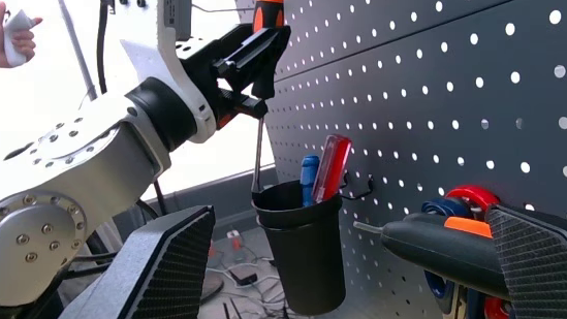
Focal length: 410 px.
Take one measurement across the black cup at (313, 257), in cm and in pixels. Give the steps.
Physical size ≈ 12.7 cm
Edge pixels: (291, 182), (329, 310)
Size in pixels = √((329 - 291)² + (310 - 182)²) = 134 px
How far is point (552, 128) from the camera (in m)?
0.19
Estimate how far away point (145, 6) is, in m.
0.22
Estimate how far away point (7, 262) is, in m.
0.20
